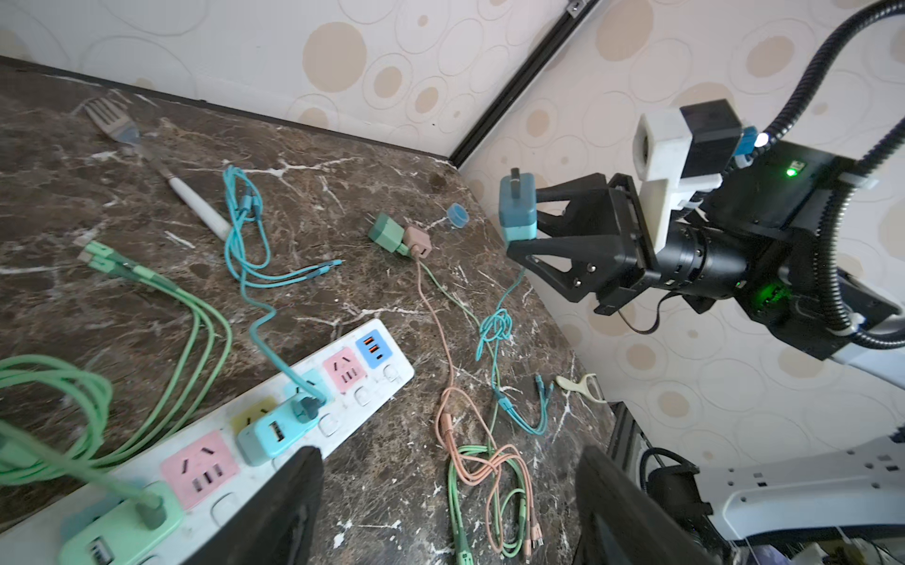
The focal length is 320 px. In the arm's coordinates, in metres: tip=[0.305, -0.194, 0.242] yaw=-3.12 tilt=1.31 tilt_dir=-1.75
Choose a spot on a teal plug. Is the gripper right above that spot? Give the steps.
Teal plug: at (516, 185)
Where the gripper would land: (246, 553)
Error right in the picture ≈ 0.055 m
Error up in the picture ≈ 0.188 m
Picture right, in the arm's axes = (cos(yaw), sin(yaw)) = (cos(-3.12), sin(-3.12)) = (-1.000, -0.022)
Picture up, in the arm's axes = (-sin(yaw), cos(yaw)) = (0.022, -1.000)
Move = error right × picture right + error up × picture up = 0.055 × (-1.000, -0.022) + 0.188 × (0.022, -1.000) = (-0.051, -0.189) m
New position = tip + move = (0.305, -0.194) + (-0.051, -0.189) = (0.254, -0.383) m
Distance to move = √((-0.051)² + (-0.189)²) = 0.196 m
Lined up (within 0.02 m)? 0.196 ≥ 0.02, so no
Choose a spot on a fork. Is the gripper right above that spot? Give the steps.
Fork: at (108, 116)
Where the gripper would land: (246, 553)
Error right in the picture ≈ -0.253 m
Error up in the picture ≈ 0.297 m
Picture right, in the arm's axes = (cos(yaw), sin(yaw)) = (cos(-3.12), sin(-3.12)) = (-1.000, -0.022)
Picture up, in the arm's axes = (-sin(yaw), cos(yaw)) = (0.022, -1.000)
Move = error right × picture right + error up × picture up = -0.253 × (-1.000, -0.022) + 0.297 × (0.022, -1.000) = (0.260, -0.291) m
New position = tip + move = (0.305, -0.194) + (0.260, -0.291) = (0.565, -0.485) m
Distance to move = √(0.260² + (-0.291)²) = 0.390 m
Lined up (within 0.02 m)? 0.390 ≥ 0.02, so no
